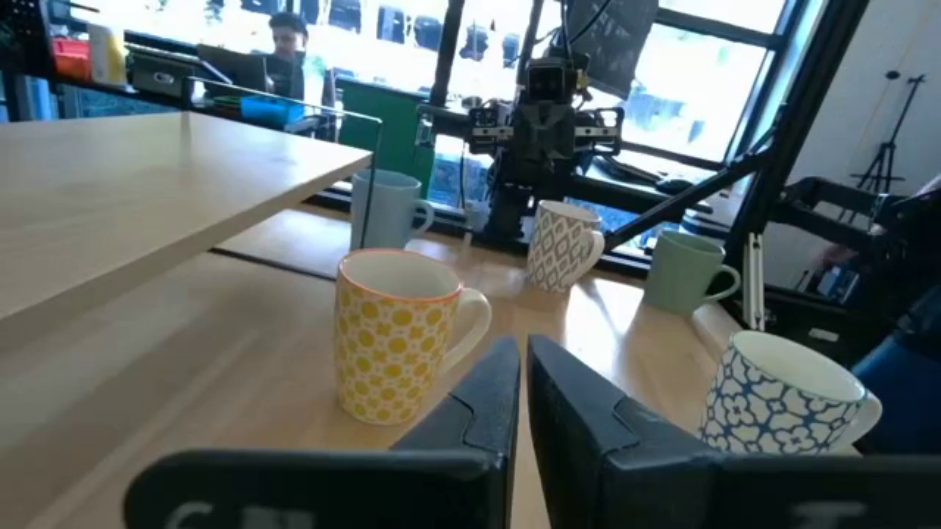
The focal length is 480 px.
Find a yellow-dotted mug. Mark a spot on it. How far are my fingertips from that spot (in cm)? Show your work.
Where the fingertips would meet: pixel (519, 353), depth ≈ 11.0 cm
Yellow-dotted mug: pixel (393, 331), depth ≈ 29.9 cm
Forward = object depth - fingertip depth = 29.9 - 11.0 = 18.9 cm
Right of the fingertips ≈ -6.1 cm
Down from the fingertips ≈ 2.0 cm
Distance = √(forward² + right² + down²) = √(18.9² + (-6.1)² + 2.0²) = 20.0 cm
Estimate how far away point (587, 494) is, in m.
0.064
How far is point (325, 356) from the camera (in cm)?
40.0
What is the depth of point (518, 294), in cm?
60.6
